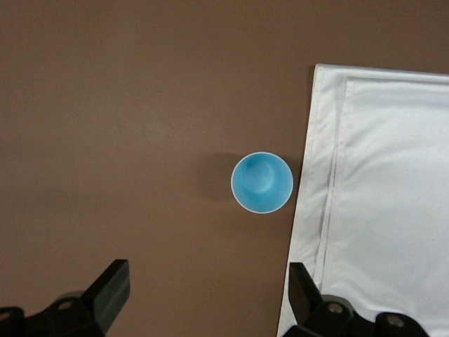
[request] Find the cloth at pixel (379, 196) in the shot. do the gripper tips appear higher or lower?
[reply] lower
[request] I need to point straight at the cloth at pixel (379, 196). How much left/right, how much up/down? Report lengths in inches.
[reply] 9.6 in right and 0.1 in up
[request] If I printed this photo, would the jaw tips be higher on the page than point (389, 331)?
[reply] yes
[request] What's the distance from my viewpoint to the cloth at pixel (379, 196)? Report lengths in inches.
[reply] 16.3 in
